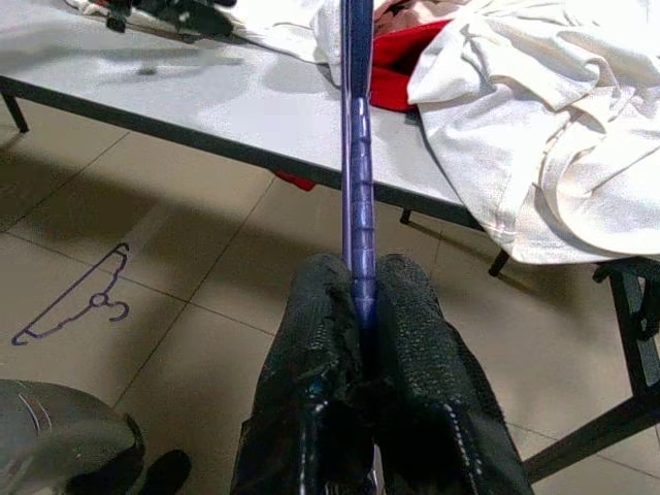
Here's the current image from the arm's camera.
The scene depth at the spot at pixel 591,123 is 25 centimetres.
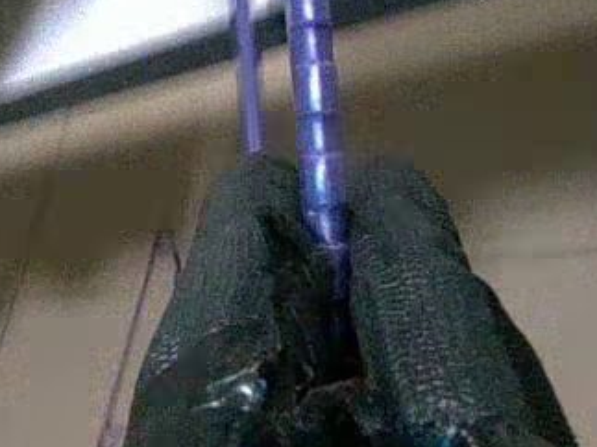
The scene depth at the spot at pixel 150,69 is 21 centimetres.
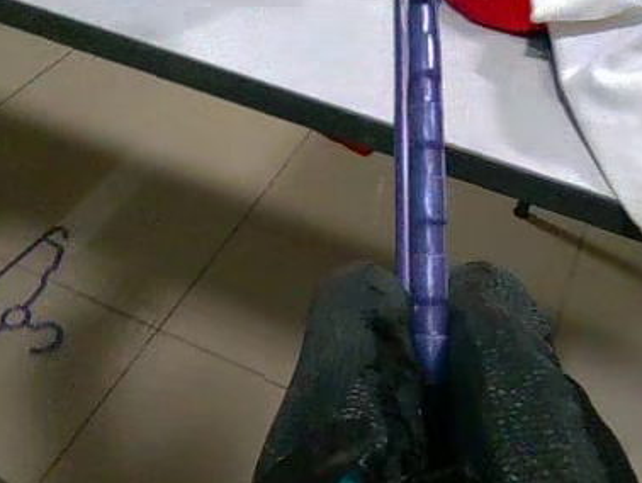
The scene depth at the spot at pixel 299,448 is 6 centimetres.
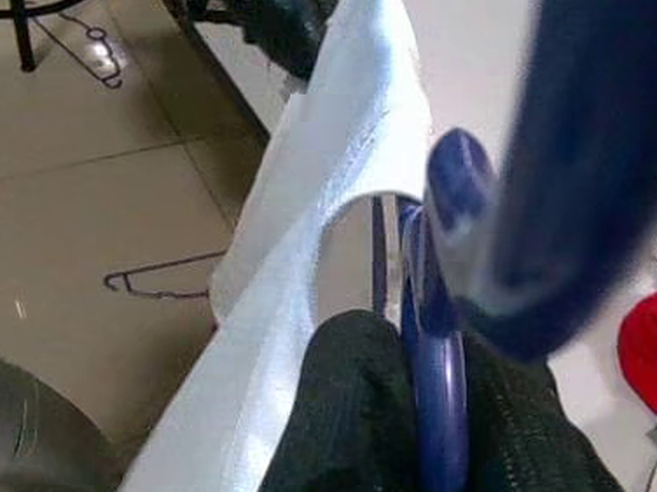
The scene depth at the spot at pixel 560,444 is 6 centimetres.
